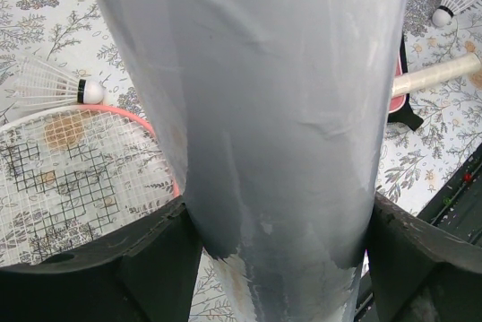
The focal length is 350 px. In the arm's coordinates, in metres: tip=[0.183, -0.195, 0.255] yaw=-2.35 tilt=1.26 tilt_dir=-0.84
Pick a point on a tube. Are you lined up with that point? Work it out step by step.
Tube: at (257, 39)
Going straight down, the gripper lands at: (283, 195)
Offset right in the picture ≈ -0.023 m
Offset up in the picture ≈ 0.000 m
Picture right, in the arm's axes = (cos(yaw), sin(yaw)) = (cos(-2.35), sin(-2.35)) = (-0.703, -0.711)
Picture up, in the arm's axes = (-sin(yaw), cos(yaw)) = (0.711, -0.703)
Move = offset right × picture right + offset up × picture up = -0.023 × (-0.703, -0.711) + 0.000 × (0.711, -0.703) = (0.016, 0.016) m
Target = tip + move = (0.183, -0.195) + (0.016, 0.016) = (0.199, -0.179) m
Length of the move = √(0.016² + 0.016²) = 0.023 m
Lined up (within 0.02 m)? 0.023 ≥ 0.02, so no
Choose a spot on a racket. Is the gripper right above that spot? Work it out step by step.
Racket: at (84, 171)
Going straight down, the gripper lands at: (283, 195)
Offset right in the picture ≈ -0.171 m
Offset up in the picture ≈ 0.077 m
Picture right, in the arm's axes = (cos(yaw), sin(yaw)) = (cos(-2.35), sin(-2.35)) = (-0.703, -0.711)
Picture up, in the arm's axes = (-sin(yaw), cos(yaw)) = (0.711, -0.703)
Move = offset right × picture right + offset up × picture up = -0.171 × (-0.703, -0.711) + 0.077 × (0.711, -0.703) = (0.175, 0.067) m
Target = tip + move = (0.183, -0.195) + (0.175, 0.067) = (0.358, -0.128) m
Length of the move = √(0.175² + 0.067²) = 0.187 m
Lined up (within 0.02 m)? 0.187 ≥ 0.02, so no
